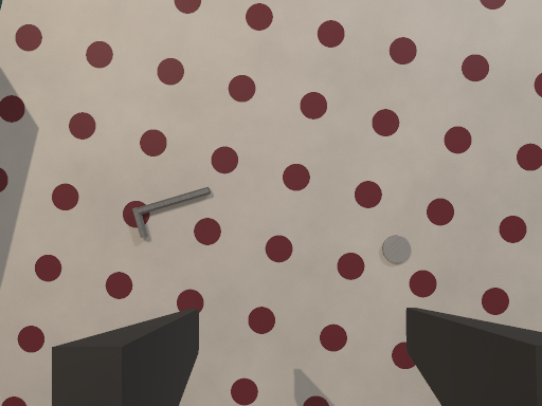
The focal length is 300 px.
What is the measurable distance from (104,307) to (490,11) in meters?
0.33

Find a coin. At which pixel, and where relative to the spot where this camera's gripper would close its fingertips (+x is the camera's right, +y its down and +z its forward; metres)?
[396, 248], offset (0.072, -0.022, 0.076)

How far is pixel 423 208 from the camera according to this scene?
7.94 inches

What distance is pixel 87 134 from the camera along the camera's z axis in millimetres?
204

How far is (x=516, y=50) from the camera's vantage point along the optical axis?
0.660 ft

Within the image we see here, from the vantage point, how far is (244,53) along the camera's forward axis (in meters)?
0.20

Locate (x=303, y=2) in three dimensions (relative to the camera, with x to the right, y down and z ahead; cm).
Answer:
(2.2, -13.7, 20.2)

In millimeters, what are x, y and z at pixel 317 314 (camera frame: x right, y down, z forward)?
(31, 76, 202)

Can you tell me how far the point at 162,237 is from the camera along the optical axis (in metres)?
0.20

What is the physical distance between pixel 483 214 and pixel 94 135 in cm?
27.0

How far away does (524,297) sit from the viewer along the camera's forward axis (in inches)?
7.92

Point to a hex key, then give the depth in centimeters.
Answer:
[163,204], 19.9 centimeters

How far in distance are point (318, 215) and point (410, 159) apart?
2.88 inches

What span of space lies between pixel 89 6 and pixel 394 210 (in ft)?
0.82

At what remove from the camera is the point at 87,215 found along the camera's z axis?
0.668 ft

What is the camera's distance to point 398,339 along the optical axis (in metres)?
0.20
